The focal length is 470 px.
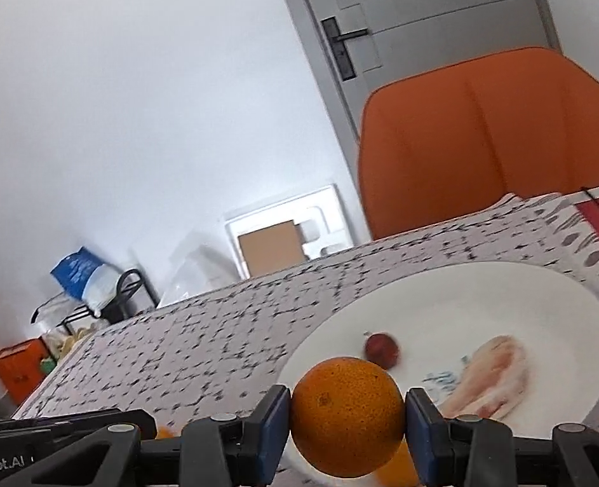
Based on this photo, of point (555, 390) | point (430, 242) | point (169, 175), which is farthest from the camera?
point (169, 175)

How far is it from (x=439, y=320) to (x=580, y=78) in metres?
0.59

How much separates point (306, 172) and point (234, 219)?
33.9 centimetres

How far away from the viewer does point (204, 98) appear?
68.05 inches

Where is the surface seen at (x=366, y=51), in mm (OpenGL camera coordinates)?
(221, 677, -1559)

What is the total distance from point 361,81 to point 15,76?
1.54 metres

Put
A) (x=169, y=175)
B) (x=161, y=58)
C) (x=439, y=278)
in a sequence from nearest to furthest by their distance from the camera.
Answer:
(x=439, y=278), (x=161, y=58), (x=169, y=175)

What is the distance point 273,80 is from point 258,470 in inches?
66.78

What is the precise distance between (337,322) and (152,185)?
171.2 cm

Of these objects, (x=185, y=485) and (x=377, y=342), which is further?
(x=377, y=342)

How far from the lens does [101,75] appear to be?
1748 millimetres

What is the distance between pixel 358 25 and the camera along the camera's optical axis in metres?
1.53

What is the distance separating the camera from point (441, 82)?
748mm

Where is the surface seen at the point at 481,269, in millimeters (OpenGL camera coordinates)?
(129, -17, -321)

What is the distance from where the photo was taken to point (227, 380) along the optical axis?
1.251 feet

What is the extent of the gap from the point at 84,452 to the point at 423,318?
0.28m

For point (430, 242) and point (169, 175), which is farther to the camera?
point (169, 175)

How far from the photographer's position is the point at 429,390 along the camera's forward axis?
27.4 cm

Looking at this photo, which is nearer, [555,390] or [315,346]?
[555,390]

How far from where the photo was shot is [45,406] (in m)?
0.49

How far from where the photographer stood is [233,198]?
1858 millimetres

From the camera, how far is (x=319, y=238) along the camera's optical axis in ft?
5.97

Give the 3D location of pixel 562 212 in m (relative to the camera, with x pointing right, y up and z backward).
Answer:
(0.251, 0.035, -0.407)
